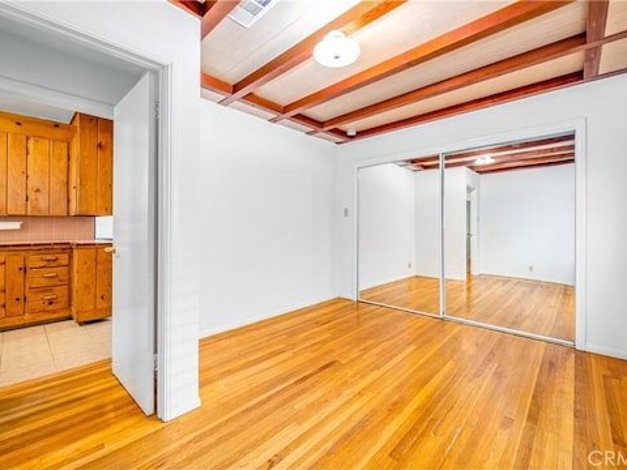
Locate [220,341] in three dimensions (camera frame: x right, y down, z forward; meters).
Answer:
(-0.95, 1.09, 3.07)

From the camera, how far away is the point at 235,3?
1.86 meters

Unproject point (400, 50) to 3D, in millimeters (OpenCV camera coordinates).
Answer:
(707, -1492, 2392)

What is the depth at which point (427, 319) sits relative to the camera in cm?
370

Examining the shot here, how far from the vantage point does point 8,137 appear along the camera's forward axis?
3722mm

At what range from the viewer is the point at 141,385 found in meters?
1.96

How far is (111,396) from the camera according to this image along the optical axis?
2.09 m

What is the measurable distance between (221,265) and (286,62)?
7.10 ft

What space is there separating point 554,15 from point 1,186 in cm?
572

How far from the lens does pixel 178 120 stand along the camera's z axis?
72.9 inches

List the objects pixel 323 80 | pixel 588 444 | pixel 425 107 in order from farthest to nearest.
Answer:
pixel 425 107 > pixel 323 80 > pixel 588 444

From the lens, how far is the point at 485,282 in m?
5.61

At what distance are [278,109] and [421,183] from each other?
3.95 metres

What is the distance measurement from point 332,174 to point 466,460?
3.97 meters

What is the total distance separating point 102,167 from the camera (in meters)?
3.91

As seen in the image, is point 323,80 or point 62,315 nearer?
point 323,80

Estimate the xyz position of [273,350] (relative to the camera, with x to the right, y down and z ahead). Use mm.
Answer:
(-368, 1088, 2816)

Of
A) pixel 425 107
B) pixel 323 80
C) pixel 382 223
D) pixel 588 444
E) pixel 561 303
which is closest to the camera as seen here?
pixel 588 444

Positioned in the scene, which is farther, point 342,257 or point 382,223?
point 382,223

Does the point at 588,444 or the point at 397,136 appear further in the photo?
the point at 397,136

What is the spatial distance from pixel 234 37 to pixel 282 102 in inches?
48.8

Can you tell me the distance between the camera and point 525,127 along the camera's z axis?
3.04 meters

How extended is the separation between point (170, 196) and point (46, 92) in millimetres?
1275
